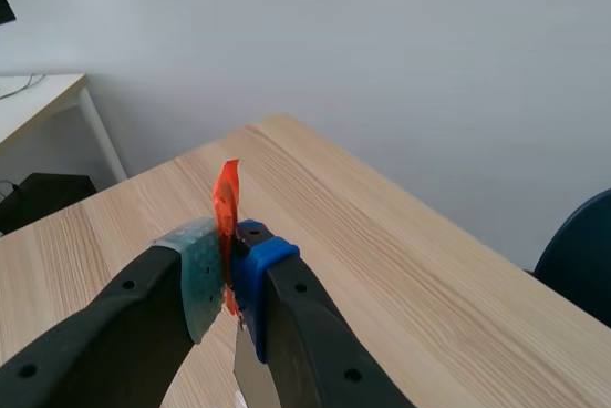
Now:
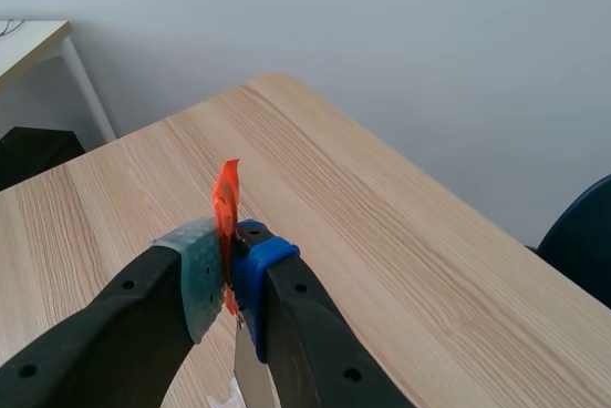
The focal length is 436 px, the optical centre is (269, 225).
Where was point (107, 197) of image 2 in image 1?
[120, 232]
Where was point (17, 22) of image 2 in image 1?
[38, 76]
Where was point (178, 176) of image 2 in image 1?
[186, 211]
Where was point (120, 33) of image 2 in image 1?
[133, 83]
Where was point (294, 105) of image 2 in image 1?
[296, 143]
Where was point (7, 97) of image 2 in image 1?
[26, 144]
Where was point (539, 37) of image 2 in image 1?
[526, 74]
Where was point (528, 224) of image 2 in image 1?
[533, 254]
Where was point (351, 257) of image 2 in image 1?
[351, 281]
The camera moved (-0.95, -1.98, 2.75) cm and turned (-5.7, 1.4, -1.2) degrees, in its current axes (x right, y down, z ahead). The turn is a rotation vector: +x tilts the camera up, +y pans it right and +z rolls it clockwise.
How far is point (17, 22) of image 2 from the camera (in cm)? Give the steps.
Same point in image 1: (38, 76)
Lens distortion: small
With the camera's turn undone = (38, 76) rotated by (5.7, -1.4, 1.2) degrees = (18, 18)
Disparity in y = 18 − 22 = -4 px, too small to triangulate
Depth ≈ 110.4 cm
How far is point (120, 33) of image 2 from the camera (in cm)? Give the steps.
Same point in image 1: (133, 83)
Lens distortion: small
With the camera's turn undone = (133, 83) rotated by (5.7, -1.4, 1.2) degrees = (119, 29)
Disparity in y = 29 − 33 = -4 px, too small to triangulate
Depth ≈ 106.4 cm
